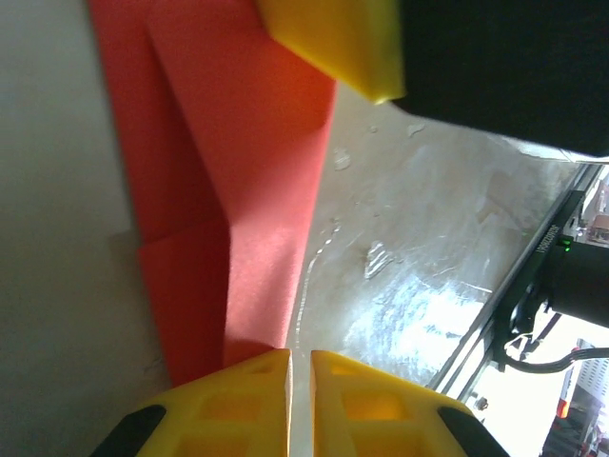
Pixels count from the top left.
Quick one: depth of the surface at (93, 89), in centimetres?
6.0 centimetres.
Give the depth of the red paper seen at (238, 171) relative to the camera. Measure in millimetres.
69 millimetres.
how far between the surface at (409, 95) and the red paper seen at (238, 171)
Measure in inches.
1.3 inches.
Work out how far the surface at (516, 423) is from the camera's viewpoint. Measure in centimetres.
42.7 centimetres.
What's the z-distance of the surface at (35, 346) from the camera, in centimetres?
6.3 centimetres.
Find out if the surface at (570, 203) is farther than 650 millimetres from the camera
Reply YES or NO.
NO.
